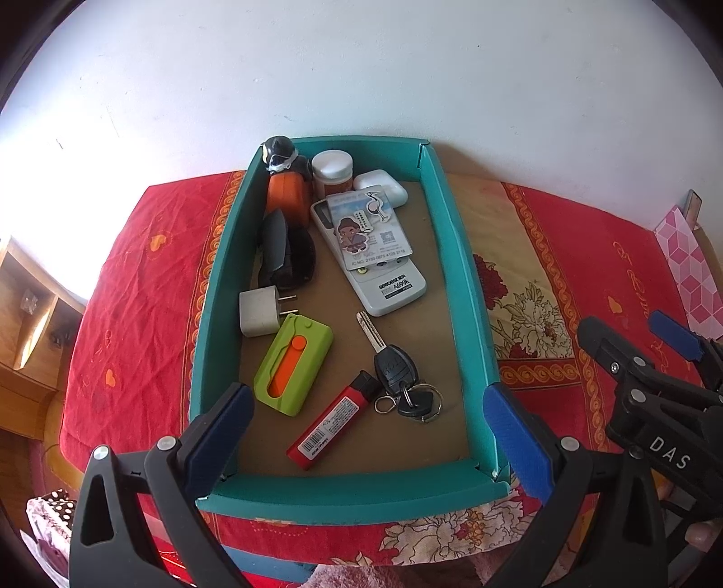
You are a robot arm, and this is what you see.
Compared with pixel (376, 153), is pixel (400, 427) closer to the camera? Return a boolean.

True

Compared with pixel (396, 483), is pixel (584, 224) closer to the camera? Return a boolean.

False

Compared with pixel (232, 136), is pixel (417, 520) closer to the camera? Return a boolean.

True

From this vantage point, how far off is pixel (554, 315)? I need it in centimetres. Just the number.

22.3

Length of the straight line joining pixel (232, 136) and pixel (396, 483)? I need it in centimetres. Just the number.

36.9

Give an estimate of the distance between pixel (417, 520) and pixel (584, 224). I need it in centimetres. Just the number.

40.2

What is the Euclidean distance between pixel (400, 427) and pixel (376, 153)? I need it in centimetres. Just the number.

25.5

